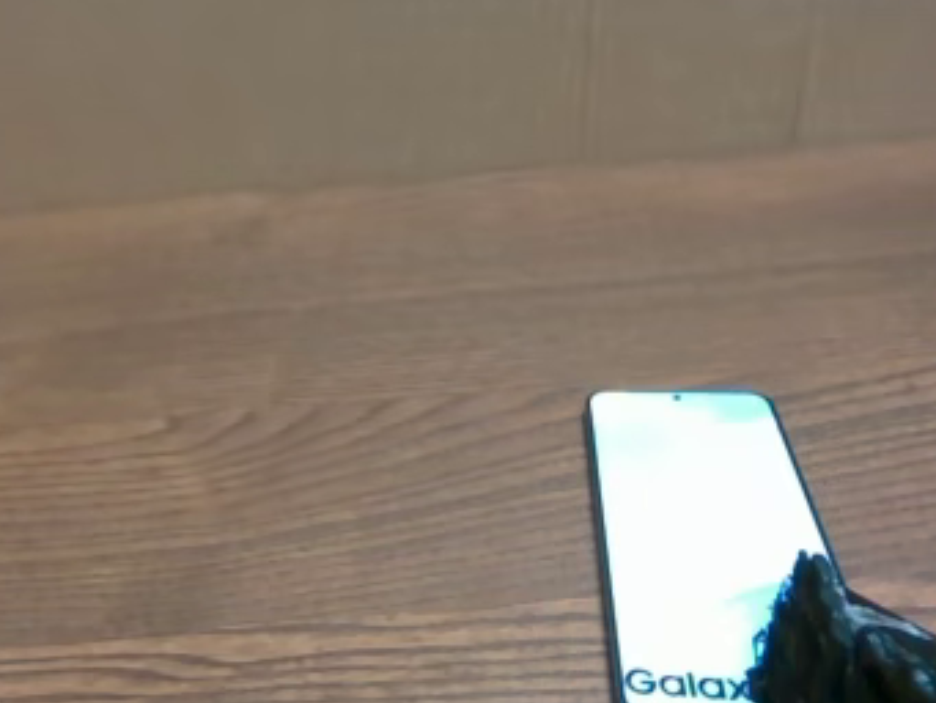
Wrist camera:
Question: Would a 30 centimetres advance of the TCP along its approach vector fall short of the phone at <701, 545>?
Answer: nope

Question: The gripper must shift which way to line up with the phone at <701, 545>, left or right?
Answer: right

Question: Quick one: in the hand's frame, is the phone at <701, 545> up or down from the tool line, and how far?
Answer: 13.3 centimetres down

